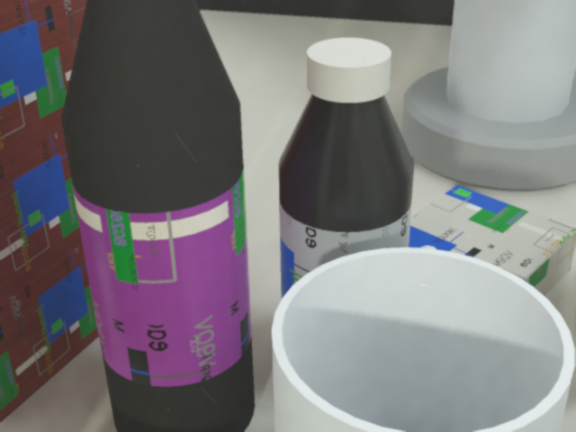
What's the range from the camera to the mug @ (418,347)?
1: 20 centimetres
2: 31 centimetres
2

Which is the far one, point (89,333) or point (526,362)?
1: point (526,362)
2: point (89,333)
2

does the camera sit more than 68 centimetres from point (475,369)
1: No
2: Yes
1

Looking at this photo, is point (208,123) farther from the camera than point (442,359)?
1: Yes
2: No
2

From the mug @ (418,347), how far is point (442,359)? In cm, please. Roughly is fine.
1 centimetre

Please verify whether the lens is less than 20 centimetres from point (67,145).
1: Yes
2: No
2

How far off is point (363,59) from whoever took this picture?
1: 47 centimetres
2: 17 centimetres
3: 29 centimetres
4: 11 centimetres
3

